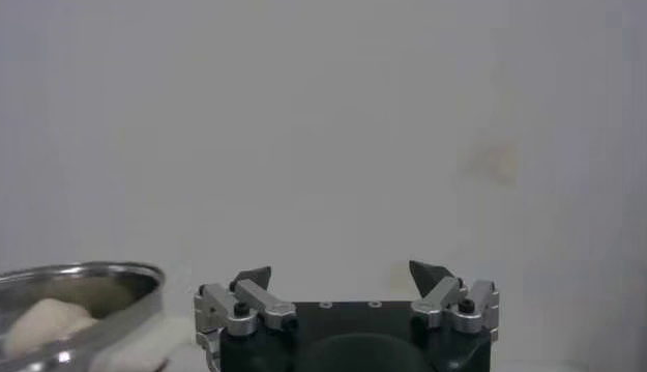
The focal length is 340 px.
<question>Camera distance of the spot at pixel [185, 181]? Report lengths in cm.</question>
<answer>63.1</answer>
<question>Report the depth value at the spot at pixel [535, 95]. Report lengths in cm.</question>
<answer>51.0</answer>
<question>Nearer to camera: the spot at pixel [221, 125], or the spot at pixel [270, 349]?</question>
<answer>spot at pixel [270, 349]</answer>
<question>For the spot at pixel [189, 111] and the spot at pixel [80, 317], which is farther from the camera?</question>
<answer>spot at pixel [189, 111]</answer>
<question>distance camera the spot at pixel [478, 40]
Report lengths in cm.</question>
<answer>51.8</answer>
